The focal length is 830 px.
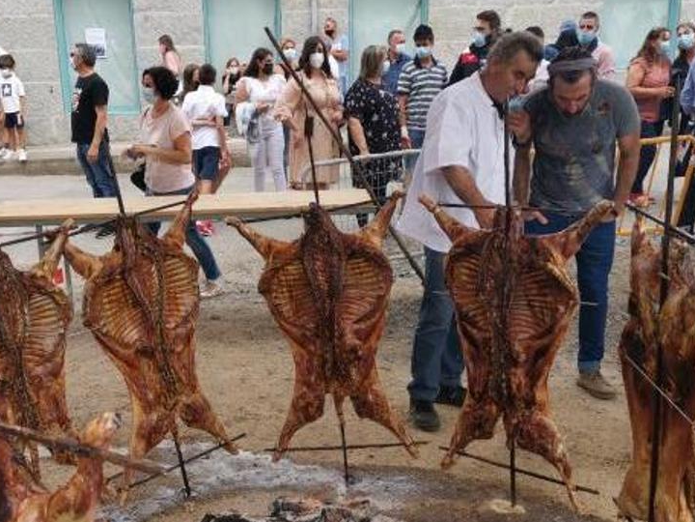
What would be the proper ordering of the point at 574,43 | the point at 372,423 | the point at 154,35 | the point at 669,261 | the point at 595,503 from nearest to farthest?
the point at 669,261 < the point at 595,503 < the point at 372,423 < the point at 574,43 < the point at 154,35

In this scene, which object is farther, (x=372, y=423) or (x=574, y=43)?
(x=574, y=43)

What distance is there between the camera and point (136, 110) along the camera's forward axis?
581 inches

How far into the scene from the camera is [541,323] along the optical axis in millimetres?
3638

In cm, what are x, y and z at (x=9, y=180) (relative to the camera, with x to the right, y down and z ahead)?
(-553, -132, 1321)

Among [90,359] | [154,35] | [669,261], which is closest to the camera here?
[669,261]

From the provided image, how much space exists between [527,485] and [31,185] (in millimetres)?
10632

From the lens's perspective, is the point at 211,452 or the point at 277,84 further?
the point at 277,84

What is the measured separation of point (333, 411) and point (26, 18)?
11.1 meters

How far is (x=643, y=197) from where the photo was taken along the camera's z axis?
9.56 m

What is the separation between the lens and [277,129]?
31.1ft

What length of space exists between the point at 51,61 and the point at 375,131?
25.6 ft

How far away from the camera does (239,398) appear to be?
17.5 ft

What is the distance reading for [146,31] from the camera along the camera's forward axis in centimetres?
1396

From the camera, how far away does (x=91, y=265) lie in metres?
3.70

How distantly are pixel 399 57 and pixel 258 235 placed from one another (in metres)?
8.84

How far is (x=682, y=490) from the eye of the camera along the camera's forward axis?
3.27 meters

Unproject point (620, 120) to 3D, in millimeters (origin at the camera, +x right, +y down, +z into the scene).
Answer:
(1521, -788, 4795)

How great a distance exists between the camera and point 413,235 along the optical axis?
456 centimetres

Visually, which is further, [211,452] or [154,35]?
[154,35]

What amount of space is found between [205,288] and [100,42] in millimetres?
8376

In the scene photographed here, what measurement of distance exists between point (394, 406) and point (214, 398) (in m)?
1.16

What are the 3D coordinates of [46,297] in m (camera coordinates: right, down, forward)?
(-1.33, 0.16, 3.59)
